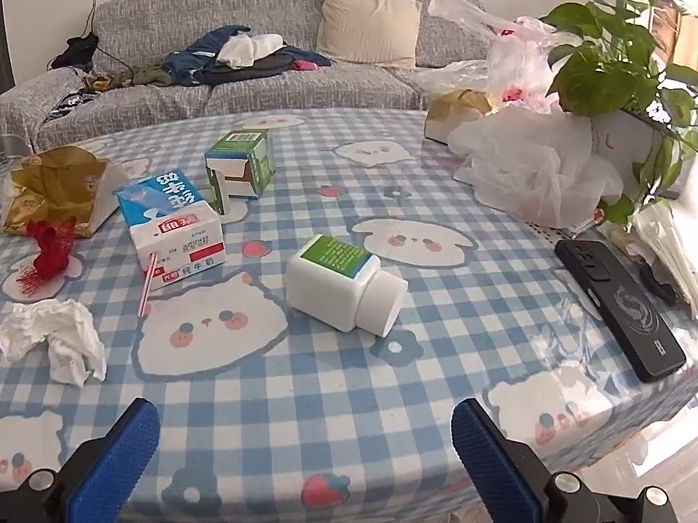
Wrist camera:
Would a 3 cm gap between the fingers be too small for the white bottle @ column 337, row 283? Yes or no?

yes

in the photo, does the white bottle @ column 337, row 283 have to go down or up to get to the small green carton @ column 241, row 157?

up

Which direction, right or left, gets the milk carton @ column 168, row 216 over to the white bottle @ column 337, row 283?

right

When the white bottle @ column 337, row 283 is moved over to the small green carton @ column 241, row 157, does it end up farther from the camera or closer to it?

farther

